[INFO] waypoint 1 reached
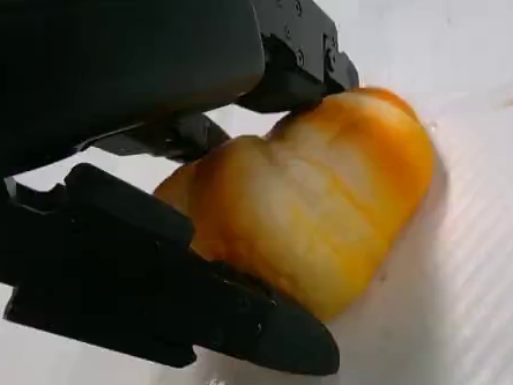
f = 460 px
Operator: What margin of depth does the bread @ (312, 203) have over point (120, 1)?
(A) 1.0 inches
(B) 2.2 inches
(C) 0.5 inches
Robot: B
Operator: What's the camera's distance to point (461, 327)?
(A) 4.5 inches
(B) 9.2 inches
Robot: A
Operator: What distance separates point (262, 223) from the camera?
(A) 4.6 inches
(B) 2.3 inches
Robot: A
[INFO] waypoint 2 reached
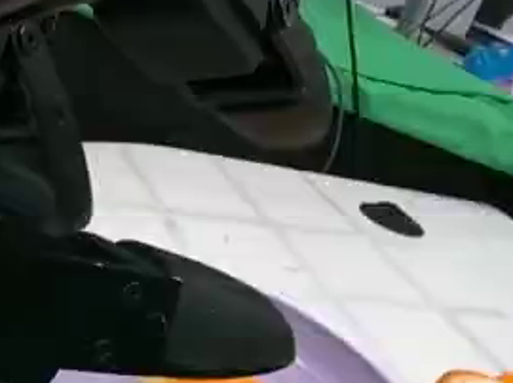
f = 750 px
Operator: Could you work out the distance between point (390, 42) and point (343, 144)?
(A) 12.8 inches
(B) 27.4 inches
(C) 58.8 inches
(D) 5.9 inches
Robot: A
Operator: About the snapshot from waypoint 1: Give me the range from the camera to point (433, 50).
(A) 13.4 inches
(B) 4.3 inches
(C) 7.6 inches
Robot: C
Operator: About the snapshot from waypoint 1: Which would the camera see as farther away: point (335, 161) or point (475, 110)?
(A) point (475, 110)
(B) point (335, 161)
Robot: A
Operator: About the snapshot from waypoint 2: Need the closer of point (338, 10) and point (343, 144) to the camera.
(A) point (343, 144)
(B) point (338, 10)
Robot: A
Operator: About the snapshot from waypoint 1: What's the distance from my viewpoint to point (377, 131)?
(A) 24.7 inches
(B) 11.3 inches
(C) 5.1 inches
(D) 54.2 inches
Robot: C
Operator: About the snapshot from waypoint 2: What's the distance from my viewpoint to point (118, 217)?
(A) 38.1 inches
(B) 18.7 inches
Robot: B
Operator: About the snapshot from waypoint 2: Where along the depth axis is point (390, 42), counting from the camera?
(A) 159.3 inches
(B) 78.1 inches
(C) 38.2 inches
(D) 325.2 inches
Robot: C
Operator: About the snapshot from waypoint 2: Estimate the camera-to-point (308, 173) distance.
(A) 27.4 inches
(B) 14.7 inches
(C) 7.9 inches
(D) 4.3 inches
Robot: A
